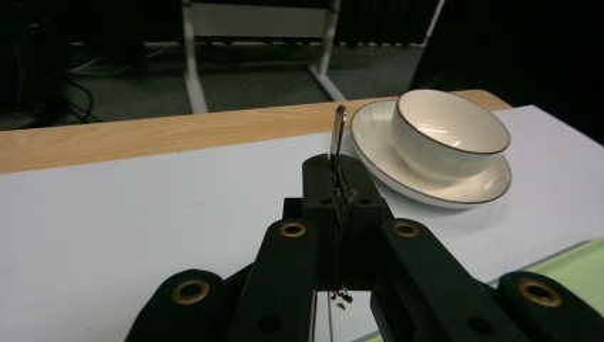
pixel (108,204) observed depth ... 26.2 cm.
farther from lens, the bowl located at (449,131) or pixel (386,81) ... Pixel (386,81).
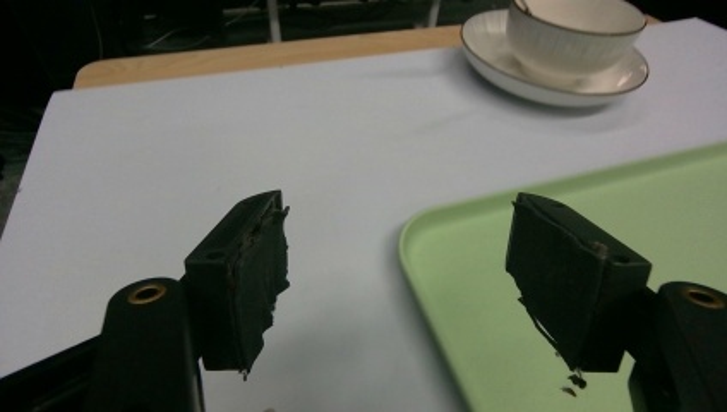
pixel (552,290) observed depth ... 8.5 cm.
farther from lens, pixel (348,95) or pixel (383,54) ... Pixel (383,54).
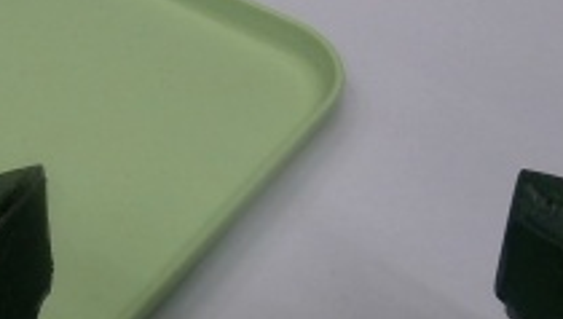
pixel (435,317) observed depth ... 16.9 cm.
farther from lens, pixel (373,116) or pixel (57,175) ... Pixel (373,116).
